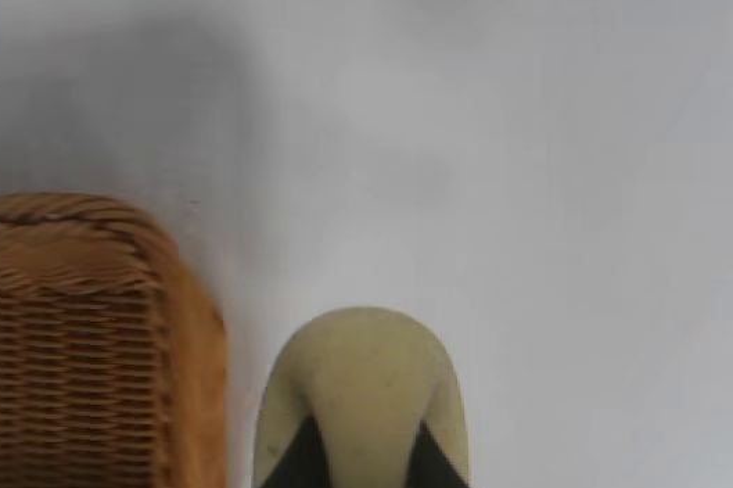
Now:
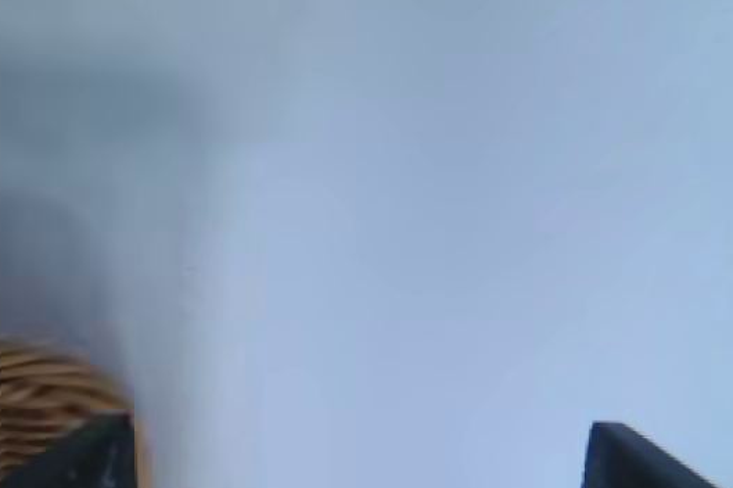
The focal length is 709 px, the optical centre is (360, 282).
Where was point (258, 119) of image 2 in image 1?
[301, 56]
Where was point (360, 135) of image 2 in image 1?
[392, 57]
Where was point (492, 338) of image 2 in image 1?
[534, 236]
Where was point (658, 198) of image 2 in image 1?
[702, 77]
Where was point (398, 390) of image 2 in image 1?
[442, 292]
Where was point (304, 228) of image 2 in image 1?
[345, 147]
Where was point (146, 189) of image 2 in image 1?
[211, 128]
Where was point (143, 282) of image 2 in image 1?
[211, 208]
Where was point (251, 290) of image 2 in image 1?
[302, 208]
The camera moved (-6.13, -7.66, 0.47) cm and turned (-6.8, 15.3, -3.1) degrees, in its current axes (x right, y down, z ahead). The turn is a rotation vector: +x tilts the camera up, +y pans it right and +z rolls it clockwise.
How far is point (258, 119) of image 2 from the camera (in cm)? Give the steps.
Match in image 1: (301, 56)
Lens distortion: small
With the camera's turn undone = (301, 56) rotated by (6.8, -15.3, 3.1) degrees = (110, -67)
Shift in y = -67 - 119 = -186 px
Pixels from centre = -67 - 282 = -349 px
Depth = (focal length · move down - pixels from centre · move ahead) / shift = (709 · (-7.66) - (-349) · 0.47) / (-186) = (-5430.94 - (-164.03)) / (-186) = -5266.91 / (-186) = 28.3 cm
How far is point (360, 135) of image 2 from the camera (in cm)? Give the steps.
Match in image 1: (392, 57)
Lens distortion: small
With the camera's turn undone = (392, 57) rotated by (6.8, -15.3, 3.1) degrees = (212, -50)
Shift in y = -50 - 135 = -185 px
Pixels from centre = -50 - 282 = -332 px
Depth = (focal length · move down - pixels from centre · move ahead) / shift = (709 · (-7.66) - (-332) · 0.47) / (-185) = (-5430.94 - (-156.04)) / (-185) = -5274.9 / (-185) = 28.5 cm
